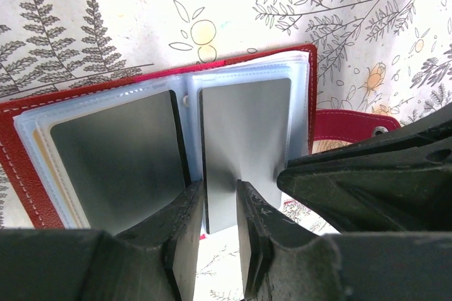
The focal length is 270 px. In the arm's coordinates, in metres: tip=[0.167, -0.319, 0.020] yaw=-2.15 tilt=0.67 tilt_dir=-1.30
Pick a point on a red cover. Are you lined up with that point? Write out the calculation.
Red cover: at (355, 123)
Going straight down, the gripper lands at: (220, 187)
Offset right in the picture ≈ 0.089 m
Offset up in the picture ≈ 0.028 m
Picture right, in the arm's axes = (cos(yaw), sin(yaw)) = (cos(-2.15), sin(-2.15)) = (-0.547, -0.837)
Picture up, in the arm's axes = (-sin(yaw), cos(yaw)) = (0.837, -0.547)
Move = offset right · picture right + offset up · picture up = 0.089 · (-0.547, -0.837) + 0.028 · (0.837, -0.547) = (-0.025, -0.090) m
Goal = tip + move = (0.167, -0.319) + (-0.025, -0.090) = (0.142, -0.409) m
Distance to move = √((-0.025)² + (-0.090)²) = 0.093 m
Lined up (within 0.02 m)? 0.093 ≥ 0.02, so no
